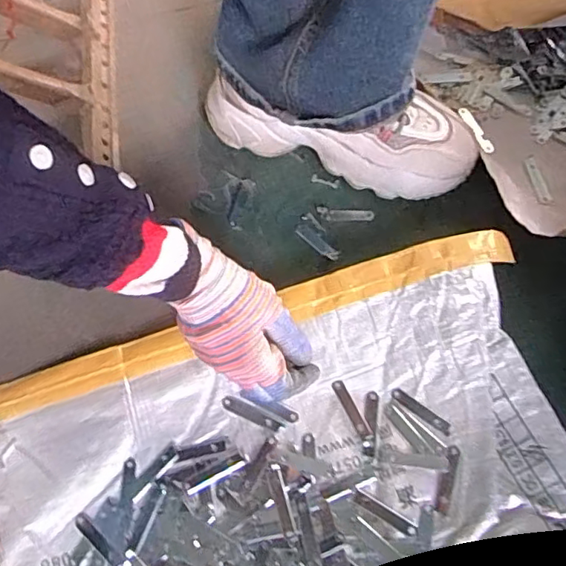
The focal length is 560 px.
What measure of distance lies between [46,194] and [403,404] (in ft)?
1.019

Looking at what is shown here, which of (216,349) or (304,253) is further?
(304,253)

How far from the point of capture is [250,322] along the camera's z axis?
0.378 metres

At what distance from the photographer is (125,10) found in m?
0.652

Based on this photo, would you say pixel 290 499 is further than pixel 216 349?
Yes

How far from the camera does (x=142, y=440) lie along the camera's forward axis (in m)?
0.448

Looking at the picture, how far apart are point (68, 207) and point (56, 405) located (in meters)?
0.234

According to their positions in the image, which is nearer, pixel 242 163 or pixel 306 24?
pixel 306 24

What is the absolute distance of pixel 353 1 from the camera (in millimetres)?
367

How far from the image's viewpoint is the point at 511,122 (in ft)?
1.861

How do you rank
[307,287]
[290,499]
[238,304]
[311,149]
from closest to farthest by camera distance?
[238,304] < [290,499] < [307,287] < [311,149]

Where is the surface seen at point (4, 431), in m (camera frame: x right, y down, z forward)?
(-0.224, 0.119, 0.453)

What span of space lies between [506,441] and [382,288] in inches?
5.97

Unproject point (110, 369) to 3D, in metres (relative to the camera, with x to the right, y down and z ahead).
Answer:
(-0.143, 0.072, 0.468)

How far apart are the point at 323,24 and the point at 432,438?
1.045ft

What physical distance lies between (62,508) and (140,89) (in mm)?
412

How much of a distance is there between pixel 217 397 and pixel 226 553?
116 mm

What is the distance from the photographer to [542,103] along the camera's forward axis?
1.875 ft

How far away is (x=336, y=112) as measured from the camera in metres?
0.452

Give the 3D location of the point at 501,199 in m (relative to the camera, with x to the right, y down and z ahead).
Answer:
(0.193, -0.074, 0.499)

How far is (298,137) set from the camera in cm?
52.9

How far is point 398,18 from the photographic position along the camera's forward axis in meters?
0.377

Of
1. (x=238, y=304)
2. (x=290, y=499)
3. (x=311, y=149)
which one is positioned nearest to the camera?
(x=238, y=304)
